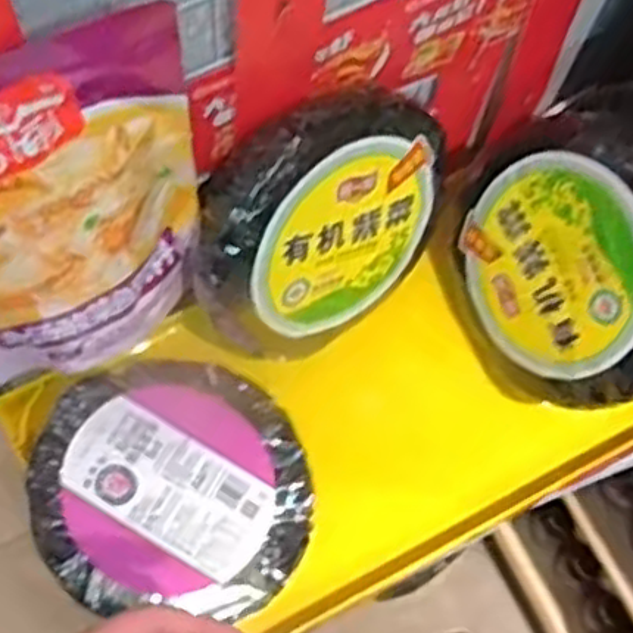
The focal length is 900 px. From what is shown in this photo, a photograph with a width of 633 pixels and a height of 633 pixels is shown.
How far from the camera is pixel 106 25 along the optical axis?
43.7 cm

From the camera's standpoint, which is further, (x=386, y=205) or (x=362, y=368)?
(x=362, y=368)

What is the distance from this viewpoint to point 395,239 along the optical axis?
0.684 meters

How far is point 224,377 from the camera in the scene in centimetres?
71.9

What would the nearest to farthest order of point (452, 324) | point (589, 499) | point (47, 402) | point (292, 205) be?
point (292, 205) → point (47, 402) → point (452, 324) → point (589, 499)

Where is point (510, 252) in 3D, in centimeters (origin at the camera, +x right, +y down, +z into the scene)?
(14.2, -4.6, 68.8)

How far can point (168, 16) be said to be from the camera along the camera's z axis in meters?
0.451

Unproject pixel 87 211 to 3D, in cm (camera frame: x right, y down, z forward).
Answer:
(-13.6, -6.2, 53.2)

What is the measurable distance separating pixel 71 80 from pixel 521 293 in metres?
0.374

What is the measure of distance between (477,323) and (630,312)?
5.70 inches

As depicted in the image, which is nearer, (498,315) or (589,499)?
(498,315)

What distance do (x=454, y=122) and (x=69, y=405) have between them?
386 millimetres

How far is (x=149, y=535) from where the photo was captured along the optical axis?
637 millimetres

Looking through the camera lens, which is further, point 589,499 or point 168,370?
point 589,499

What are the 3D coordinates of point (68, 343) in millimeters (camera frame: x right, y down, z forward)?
(-174, 19, 623)

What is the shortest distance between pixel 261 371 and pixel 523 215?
24.6cm

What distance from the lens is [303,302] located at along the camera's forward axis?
664mm

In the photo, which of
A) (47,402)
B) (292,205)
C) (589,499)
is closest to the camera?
(292,205)

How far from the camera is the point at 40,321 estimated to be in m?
0.589

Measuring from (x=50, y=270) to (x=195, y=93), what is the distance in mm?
138

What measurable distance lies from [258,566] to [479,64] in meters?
0.405

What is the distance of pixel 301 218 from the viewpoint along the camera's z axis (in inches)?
23.89

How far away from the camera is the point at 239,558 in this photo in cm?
65.2
